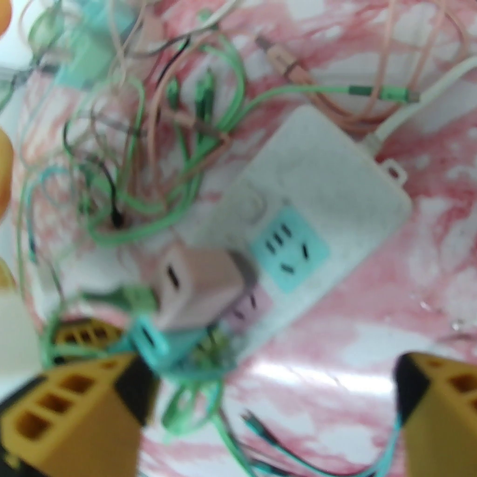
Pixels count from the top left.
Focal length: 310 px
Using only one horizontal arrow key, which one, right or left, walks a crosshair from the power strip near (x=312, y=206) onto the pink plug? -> left
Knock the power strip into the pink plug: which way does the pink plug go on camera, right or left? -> left
